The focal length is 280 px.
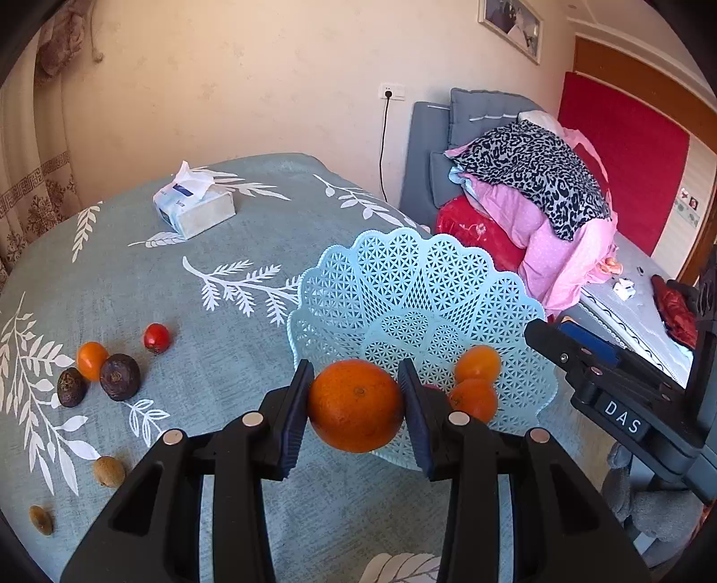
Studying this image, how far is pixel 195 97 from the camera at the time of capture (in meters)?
0.718

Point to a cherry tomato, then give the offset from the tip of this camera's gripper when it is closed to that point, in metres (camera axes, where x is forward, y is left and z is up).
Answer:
[156, 338], offset (0.066, 0.176, -0.003)

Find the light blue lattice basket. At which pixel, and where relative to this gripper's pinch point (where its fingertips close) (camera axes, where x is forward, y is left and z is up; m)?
(403,278), offset (0.142, -0.049, 0.052)

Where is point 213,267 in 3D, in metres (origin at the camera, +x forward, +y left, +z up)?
(0.292, 0.166, 0.034)

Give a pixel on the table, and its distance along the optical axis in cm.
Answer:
(135, 269), 27.3 cm

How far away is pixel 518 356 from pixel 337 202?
1.111ft

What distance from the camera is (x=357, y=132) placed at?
4.015 feet

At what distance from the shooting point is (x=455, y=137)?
131.1 centimetres

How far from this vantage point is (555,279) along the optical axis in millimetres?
953

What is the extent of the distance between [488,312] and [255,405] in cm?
22.5

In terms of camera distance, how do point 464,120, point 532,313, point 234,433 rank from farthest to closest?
1. point 464,120
2. point 532,313
3. point 234,433

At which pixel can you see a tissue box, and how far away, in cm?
(195,209), 31.5 cm

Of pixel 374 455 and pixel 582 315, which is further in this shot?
pixel 582 315

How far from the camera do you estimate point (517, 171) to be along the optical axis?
105.4 cm

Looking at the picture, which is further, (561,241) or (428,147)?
(428,147)

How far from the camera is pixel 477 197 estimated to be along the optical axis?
1.254 metres

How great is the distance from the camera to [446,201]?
1.419m

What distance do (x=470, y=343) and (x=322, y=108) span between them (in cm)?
123.7

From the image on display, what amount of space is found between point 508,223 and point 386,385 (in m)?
1.322

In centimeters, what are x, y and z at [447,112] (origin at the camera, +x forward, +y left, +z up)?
(126.1, -53.0, 104.8)

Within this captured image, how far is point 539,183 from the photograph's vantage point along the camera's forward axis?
936 millimetres
